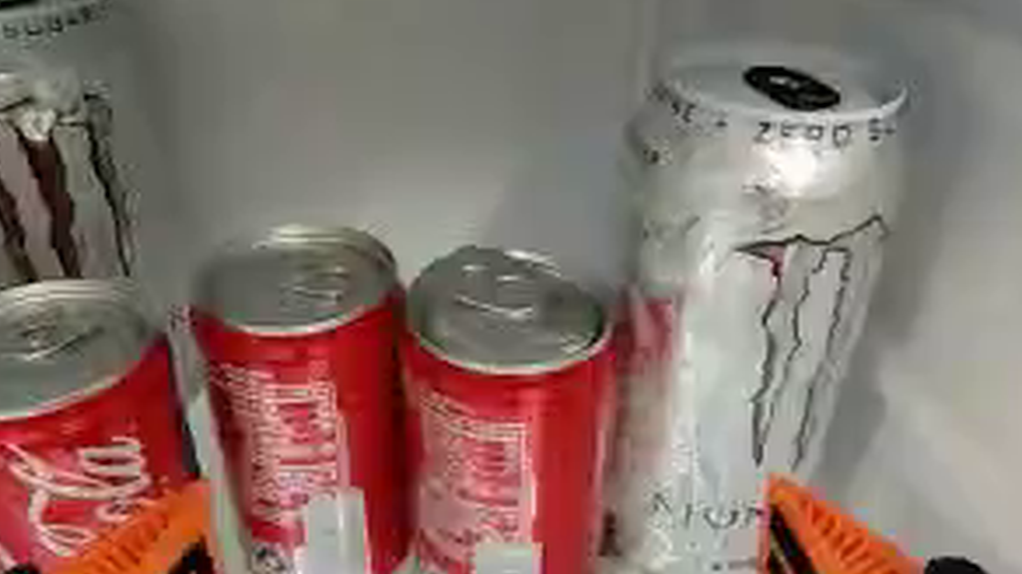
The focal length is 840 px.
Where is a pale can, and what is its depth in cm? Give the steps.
Pixel: (505, 348)
Edges: (411, 446), (607, 446)
Span in the image = 607 − 411 = 196 px
Physical span ≈ 5.0 cm
Distance = focal length × physical span ÷ span in the image = 840 × 5.0 ÷ 196 = 21.4 cm
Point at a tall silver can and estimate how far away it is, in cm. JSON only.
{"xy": [764, 145], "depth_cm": 17.9}
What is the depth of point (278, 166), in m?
0.343
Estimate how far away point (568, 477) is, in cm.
21.2
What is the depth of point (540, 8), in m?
0.331
